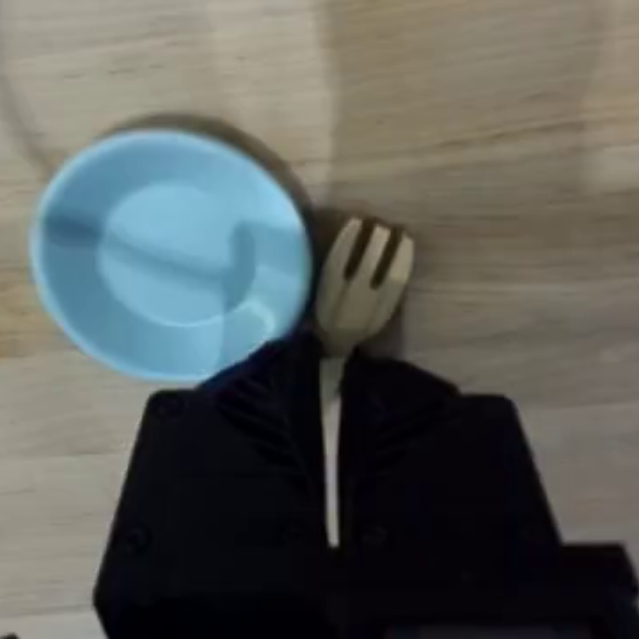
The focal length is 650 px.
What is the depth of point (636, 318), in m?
0.205
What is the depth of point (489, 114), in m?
0.174
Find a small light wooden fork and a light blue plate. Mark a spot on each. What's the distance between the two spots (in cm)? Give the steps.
Small light wooden fork: pixel (355, 293), depth ~ 20.1 cm
Light blue plate: pixel (169, 251), depth ~ 19.1 cm
Difference across the image ~ 5.7 cm
Depth difference = 20.1 - 19.1 = 1.0 cm
Straight-line distance = sqrt(difference across the image**2 + depth difference**2) = sqrt(5.7**2 + 1.0**2) = 5.8 cm
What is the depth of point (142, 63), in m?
0.169
